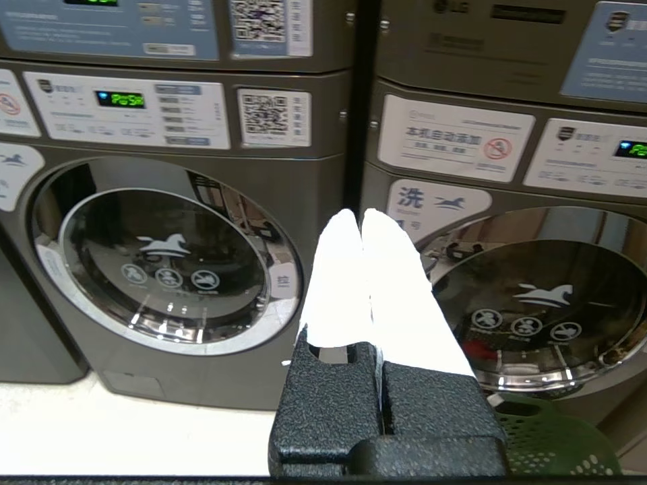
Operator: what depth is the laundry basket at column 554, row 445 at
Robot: 1.032 m.
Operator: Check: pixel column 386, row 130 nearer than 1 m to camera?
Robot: Yes.
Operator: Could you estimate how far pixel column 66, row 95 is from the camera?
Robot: 0.620 m.
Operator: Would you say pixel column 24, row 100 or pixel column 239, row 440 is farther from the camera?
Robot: Pixel column 239, row 440.
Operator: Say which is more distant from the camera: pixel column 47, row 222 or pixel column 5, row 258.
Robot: Pixel column 5, row 258.
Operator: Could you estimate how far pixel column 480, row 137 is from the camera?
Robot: 0.586 m.
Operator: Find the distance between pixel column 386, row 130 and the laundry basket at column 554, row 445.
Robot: 0.886 m.
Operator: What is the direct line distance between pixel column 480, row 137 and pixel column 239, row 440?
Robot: 1.023 m.
